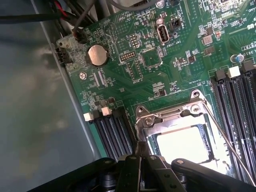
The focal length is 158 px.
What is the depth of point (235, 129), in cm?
14.9
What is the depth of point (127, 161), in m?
0.101
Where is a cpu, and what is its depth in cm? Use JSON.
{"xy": [184, 145], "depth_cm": 15.7}
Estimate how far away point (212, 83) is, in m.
0.142
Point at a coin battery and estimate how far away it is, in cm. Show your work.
Location: (97, 55)
Edges: (94, 45), (102, 65)
Size in the image = √((102 - 94)² + (65 - 45)²) = 22 px
Actual size ≈ 2.1 cm
Distance from the camera = focal length × actual size / size in the image = 158 × 2.1 / 22 = 15.1 cm
